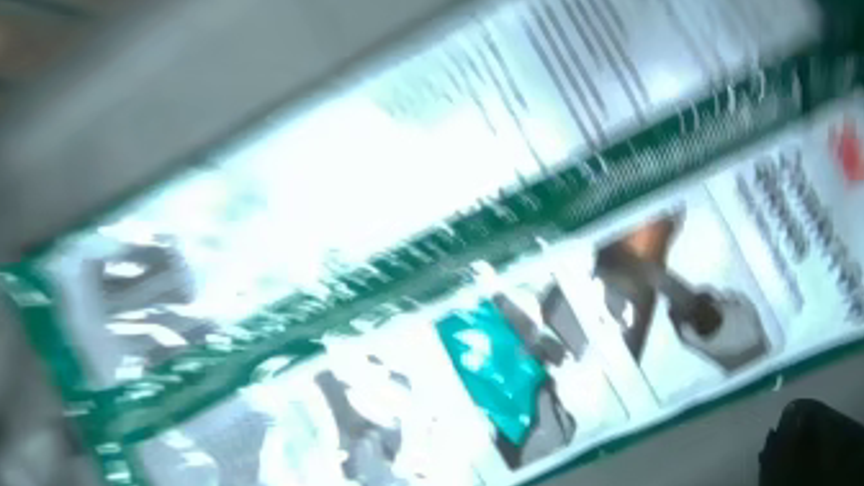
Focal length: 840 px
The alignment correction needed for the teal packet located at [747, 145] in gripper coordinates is 11.0 centimeters right and 2.9 centimeters down.
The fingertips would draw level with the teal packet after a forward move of 13.9 centimeters.
